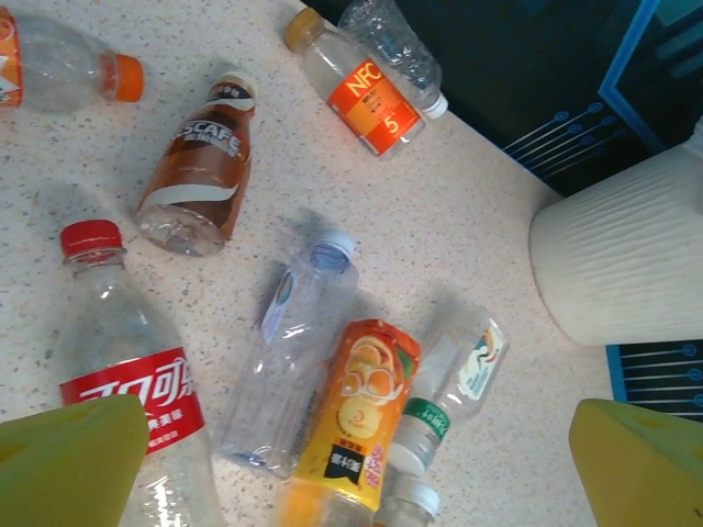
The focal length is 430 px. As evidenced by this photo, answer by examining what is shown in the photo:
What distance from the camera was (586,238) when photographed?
1.767ft

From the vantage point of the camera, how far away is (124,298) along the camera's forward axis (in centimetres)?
23.7

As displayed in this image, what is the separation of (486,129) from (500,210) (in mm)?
133

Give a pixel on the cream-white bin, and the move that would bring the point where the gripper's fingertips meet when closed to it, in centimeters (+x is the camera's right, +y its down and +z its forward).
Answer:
(626, 253), offset (32.1, -4.6, 40.3)

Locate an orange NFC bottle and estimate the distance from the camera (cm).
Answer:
[357, 92], 39.7 cm

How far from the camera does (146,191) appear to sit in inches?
10.22

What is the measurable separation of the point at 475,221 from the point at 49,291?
0.45 m

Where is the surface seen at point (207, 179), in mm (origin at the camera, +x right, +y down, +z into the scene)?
(-88, -51, 259)

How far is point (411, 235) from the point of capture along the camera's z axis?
45.9 cm

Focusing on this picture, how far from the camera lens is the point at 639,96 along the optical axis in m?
0.56

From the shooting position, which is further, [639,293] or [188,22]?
[639,293]

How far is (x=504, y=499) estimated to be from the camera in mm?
430

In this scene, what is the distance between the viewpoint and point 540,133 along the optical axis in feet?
2.07

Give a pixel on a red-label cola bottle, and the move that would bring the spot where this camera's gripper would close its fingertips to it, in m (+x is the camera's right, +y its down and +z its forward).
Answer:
(133, 384), offset (-0.107, 0.025, 0.112)

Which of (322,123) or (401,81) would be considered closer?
(322,123)

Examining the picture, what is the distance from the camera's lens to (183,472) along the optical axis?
214 mm

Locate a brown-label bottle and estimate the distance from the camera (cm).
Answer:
(203, 165), 26.3 cm

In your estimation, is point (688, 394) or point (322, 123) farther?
point (688, 394)

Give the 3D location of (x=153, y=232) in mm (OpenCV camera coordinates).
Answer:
(-124, -19, 266)

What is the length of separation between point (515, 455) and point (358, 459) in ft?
0.89

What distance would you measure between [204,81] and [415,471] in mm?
354
